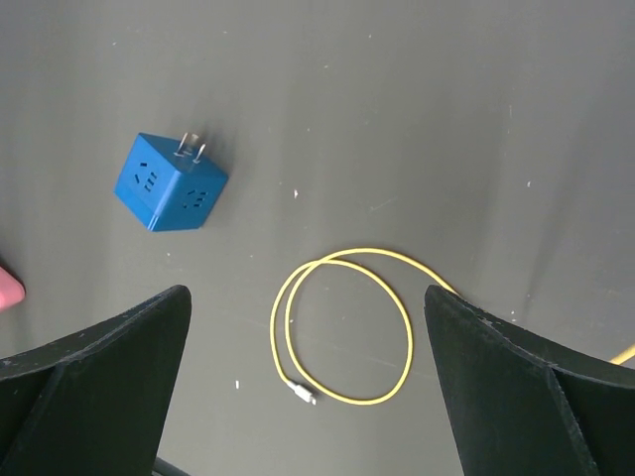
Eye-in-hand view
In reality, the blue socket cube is 8.0cm wide.
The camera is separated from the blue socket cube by 30.0cm.
